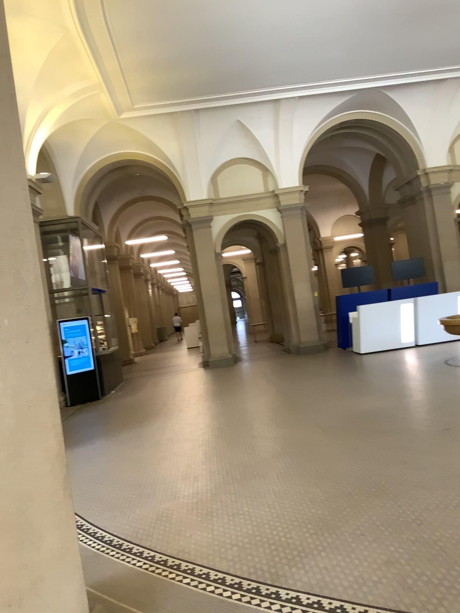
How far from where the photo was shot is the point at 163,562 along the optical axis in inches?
126

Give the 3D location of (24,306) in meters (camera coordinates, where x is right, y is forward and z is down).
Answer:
(-0.83, 2.06, 0.01)

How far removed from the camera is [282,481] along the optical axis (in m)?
4.25

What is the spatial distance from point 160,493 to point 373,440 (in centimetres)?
206

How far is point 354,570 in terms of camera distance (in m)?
2.79

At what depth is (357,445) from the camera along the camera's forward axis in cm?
483

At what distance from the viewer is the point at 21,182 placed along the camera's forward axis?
2143 mm

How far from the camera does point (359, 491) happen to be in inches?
151

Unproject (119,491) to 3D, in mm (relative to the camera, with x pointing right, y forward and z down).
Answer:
(-1002, 4613, 1680)

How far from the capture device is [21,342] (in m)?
2.03

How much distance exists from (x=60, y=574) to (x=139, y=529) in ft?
5.79

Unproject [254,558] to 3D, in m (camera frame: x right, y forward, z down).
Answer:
(0.14, 3.08, 1.53)

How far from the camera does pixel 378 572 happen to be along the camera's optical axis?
273 cm

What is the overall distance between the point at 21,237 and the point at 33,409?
2.30ft

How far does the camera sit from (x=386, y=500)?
142 inches
